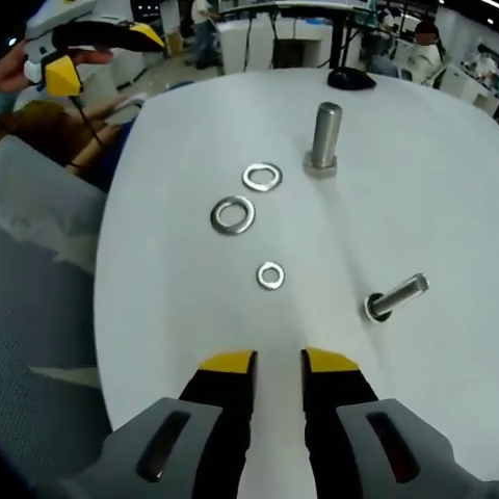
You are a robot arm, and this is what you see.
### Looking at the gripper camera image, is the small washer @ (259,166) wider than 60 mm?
No

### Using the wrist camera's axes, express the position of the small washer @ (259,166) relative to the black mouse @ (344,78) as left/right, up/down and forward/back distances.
136 mm left, 217 mm down, 75 mm back

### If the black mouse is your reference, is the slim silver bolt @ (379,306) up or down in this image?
Down

